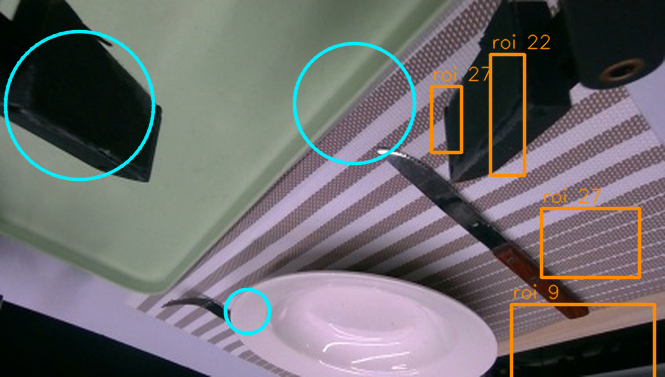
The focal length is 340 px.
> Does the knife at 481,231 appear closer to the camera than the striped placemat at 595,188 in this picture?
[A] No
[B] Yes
[A]
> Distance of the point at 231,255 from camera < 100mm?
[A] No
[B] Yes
[A]
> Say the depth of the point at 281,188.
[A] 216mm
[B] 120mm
[A]
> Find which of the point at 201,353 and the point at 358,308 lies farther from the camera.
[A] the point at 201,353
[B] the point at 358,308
[A]
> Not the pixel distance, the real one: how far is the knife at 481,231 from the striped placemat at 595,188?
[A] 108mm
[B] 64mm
[B]
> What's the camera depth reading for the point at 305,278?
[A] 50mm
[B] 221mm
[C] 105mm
[B]
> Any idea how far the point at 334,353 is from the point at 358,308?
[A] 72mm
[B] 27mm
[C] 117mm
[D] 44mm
[A]
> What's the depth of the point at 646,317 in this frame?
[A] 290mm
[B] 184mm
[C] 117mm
[A]
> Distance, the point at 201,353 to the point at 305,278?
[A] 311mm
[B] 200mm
[A]
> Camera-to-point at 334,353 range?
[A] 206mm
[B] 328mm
[B]
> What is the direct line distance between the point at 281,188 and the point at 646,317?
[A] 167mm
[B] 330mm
[B]
